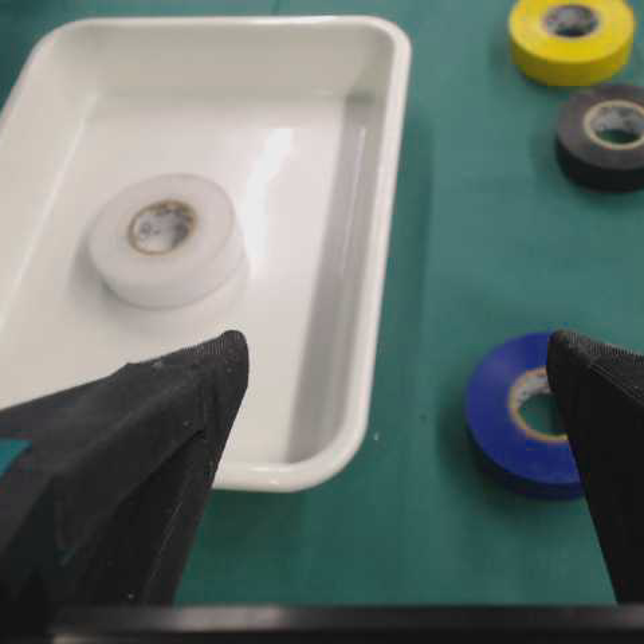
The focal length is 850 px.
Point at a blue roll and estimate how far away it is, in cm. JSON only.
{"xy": [529, 459], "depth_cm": 35.8}
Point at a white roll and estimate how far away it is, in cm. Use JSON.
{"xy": [165, 240], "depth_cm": 44.7}
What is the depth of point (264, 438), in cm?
39.4
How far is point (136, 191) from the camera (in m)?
0.463
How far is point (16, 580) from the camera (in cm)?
8.7
